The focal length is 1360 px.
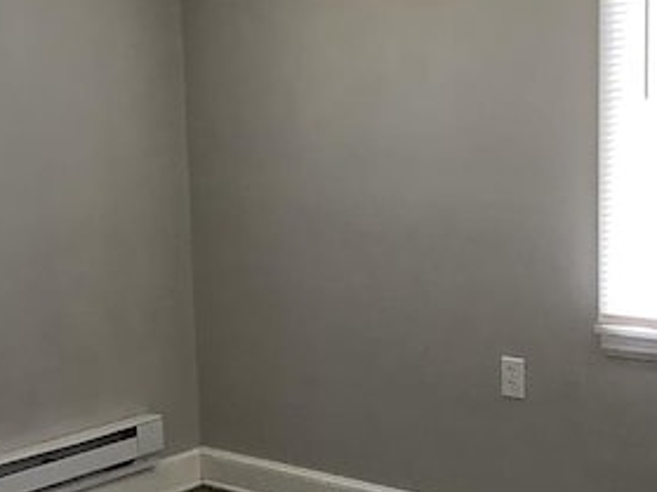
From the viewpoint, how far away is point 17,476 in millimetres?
4129

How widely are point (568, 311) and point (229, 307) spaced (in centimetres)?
130

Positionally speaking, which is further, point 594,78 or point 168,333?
point 168,333

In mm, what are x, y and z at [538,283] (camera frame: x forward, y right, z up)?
(3899, 590, -107)

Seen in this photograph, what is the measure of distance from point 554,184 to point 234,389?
1.46 metres

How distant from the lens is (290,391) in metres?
4.55

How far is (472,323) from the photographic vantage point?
4057 millimetres

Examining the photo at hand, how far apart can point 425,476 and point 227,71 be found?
4.84 ft

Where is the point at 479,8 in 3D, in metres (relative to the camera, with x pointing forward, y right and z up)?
(3.90, 0.42, 0.67)

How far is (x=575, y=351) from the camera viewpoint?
151 inches

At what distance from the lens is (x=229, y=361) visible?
470 cm

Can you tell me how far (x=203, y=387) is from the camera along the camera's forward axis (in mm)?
4793

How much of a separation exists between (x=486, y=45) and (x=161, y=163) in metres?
1.28

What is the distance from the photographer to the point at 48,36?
4226 mm

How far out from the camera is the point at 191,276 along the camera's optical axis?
4.76 meters

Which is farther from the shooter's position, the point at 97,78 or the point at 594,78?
the point at 97,78

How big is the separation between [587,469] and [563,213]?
728mm

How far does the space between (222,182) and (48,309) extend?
0.75m

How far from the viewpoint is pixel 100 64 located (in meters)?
4.39

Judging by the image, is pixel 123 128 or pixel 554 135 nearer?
pixel 554 135

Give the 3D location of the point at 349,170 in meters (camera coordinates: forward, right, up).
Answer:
(4.27, 0.06, 0.24)
